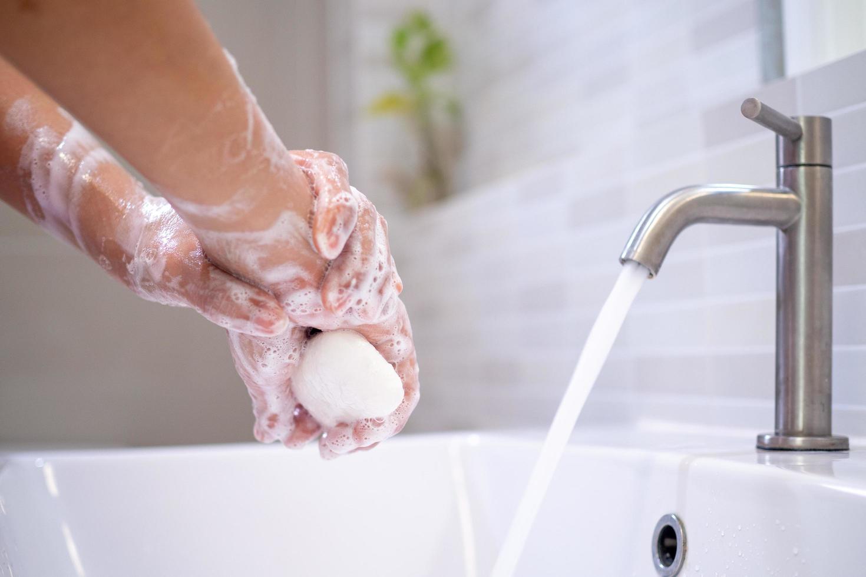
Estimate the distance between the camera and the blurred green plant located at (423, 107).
140.1 cm
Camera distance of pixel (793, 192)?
63.3 cm
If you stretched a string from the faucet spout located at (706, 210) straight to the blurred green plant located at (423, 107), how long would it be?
82.8 cm
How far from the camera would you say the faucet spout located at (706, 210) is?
60.4 cm
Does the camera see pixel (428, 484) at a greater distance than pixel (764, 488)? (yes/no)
yes
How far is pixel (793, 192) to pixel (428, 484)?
30.1 cm
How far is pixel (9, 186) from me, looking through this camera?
58.1 cm
